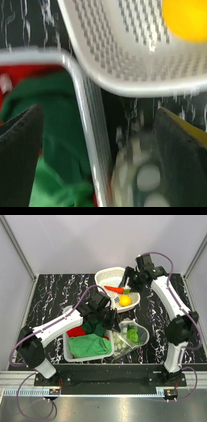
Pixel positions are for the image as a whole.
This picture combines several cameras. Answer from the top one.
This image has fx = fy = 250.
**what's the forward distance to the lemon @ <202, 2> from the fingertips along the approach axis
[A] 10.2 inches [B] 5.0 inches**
B

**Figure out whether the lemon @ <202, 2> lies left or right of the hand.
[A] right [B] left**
A

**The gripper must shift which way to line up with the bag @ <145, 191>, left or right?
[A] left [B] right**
B

